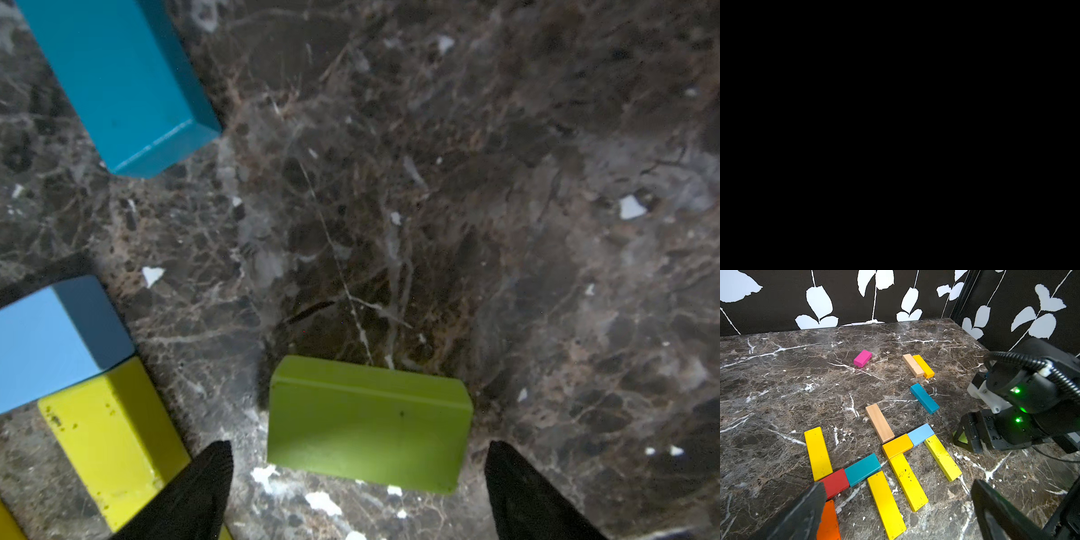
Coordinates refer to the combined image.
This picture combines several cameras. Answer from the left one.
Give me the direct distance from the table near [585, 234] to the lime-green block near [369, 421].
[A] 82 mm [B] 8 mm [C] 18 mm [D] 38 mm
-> [A] 82 mm
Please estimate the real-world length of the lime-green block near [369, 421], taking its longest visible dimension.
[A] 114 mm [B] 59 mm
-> [B] 59 mm
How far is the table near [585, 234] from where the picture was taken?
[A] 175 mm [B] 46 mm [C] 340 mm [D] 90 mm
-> [D] 90 mm
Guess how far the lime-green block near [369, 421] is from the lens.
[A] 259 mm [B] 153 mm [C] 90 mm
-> [C] 90 mm
